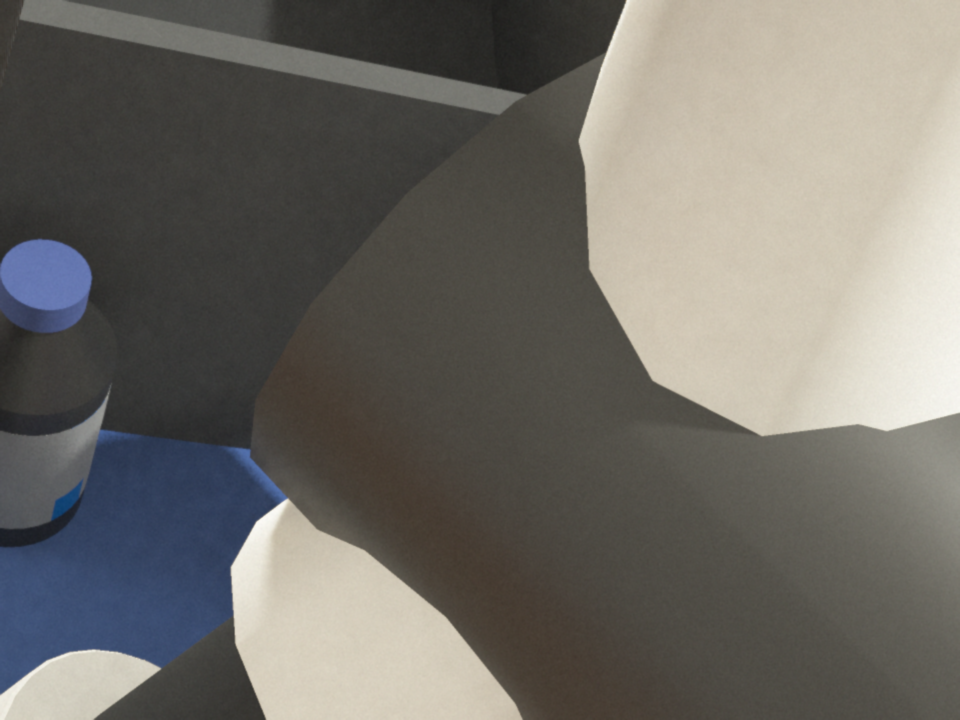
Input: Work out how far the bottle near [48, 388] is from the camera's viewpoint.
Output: 0.571 m
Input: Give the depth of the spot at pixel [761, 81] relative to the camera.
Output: 0.219 m
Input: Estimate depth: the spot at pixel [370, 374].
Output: 0.248 m
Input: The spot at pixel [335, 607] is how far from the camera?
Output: 0.268 m
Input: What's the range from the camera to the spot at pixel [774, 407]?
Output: 0.231 m
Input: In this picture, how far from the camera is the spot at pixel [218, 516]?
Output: 0.683 m
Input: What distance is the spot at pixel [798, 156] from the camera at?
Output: 0.219 m
